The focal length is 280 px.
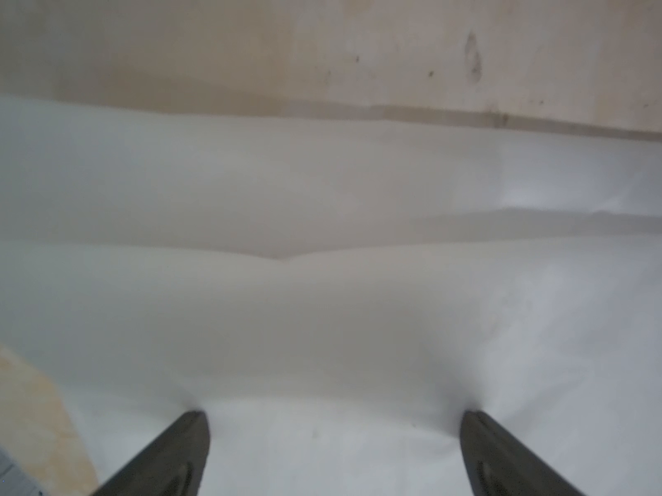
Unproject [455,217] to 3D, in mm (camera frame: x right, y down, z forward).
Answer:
(36, -8, 81)

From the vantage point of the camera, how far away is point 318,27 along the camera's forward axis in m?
0.068

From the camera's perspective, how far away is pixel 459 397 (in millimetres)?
96

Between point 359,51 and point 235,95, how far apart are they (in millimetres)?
33

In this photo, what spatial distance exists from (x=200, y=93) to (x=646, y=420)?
0.591 ft

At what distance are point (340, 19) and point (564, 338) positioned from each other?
10.9cm

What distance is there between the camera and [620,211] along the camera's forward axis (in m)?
0.083

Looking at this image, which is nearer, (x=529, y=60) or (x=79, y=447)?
(x=529, y=60)

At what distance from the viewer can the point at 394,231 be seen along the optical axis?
81 mm

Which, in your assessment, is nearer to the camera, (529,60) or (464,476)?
(529,60)

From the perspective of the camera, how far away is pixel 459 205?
8.1 centimetres

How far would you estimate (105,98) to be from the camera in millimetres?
70

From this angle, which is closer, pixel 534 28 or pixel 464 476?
pixel 534 28

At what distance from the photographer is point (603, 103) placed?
0.079 m

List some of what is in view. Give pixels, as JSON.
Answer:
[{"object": "cloth", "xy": [306, 301]}]

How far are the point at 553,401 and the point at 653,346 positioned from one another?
35 mm

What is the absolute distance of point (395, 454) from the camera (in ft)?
0.351

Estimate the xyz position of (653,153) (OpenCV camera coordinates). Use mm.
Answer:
(92, -25, 83)
